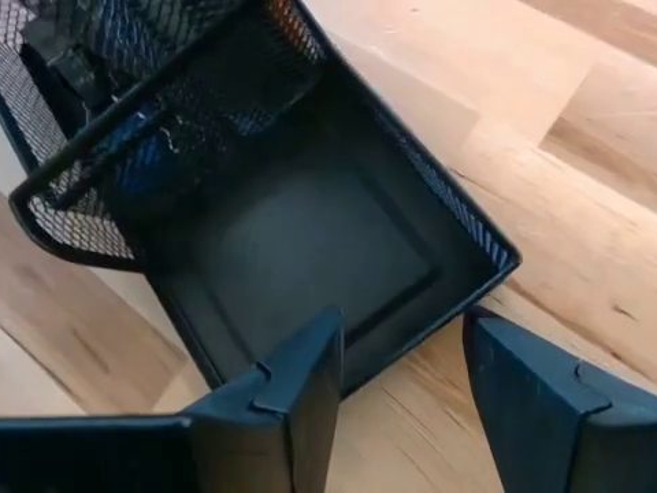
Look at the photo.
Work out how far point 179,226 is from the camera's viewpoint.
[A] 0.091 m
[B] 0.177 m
B
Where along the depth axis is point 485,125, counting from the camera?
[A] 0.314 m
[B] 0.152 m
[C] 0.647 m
B
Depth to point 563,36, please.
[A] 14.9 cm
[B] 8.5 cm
A
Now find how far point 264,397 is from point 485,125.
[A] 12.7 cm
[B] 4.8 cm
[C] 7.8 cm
A
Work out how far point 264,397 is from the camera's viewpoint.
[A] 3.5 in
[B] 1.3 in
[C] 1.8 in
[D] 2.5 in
D
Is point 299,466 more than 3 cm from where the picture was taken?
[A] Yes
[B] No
A
